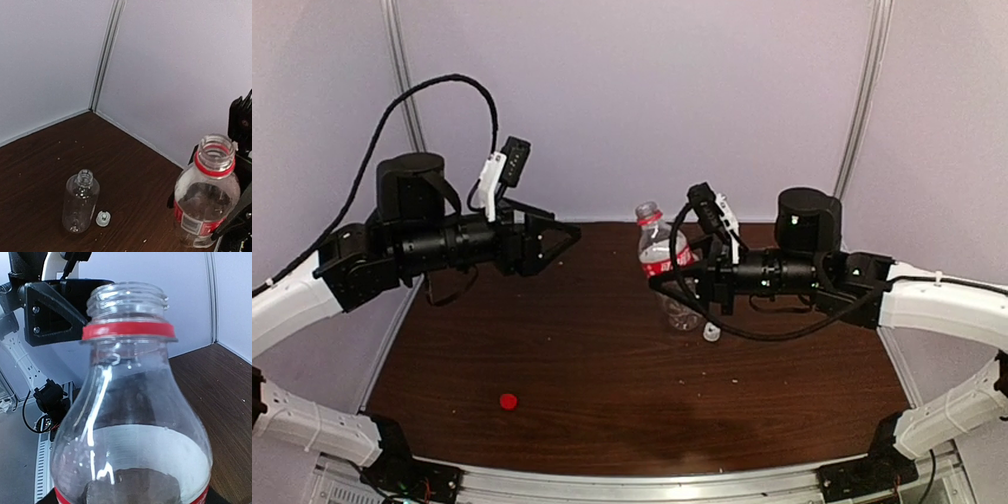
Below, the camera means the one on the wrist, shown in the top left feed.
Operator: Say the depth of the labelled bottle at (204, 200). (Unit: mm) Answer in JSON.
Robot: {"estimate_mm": 153}
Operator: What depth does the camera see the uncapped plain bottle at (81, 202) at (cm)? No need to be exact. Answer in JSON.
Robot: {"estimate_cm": 40}
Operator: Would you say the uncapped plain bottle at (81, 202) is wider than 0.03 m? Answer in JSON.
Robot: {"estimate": true}
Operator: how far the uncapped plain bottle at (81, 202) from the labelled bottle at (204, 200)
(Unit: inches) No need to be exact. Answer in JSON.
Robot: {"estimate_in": 11}
